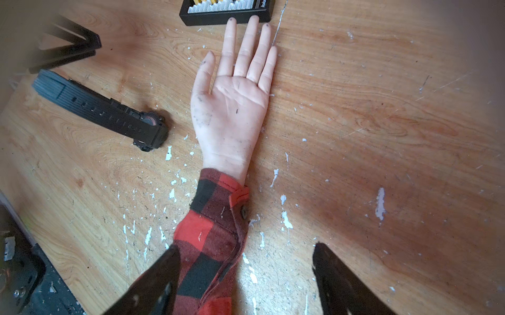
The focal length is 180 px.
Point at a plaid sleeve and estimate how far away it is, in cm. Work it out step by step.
Pixel: (211, 232)
Edges: (174, 237), (242, 250)
Size in pixels = sqrt((242 - 174)**2 + (250 - 237)**2) = 69 px
Real size ~ 6.4 cm
Depth = focal length * real size / size in pixels = 180 * 6.4 / 69 = 16.7 cm
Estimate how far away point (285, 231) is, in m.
0.187
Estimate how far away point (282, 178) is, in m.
0.199
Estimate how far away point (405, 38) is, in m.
0.190
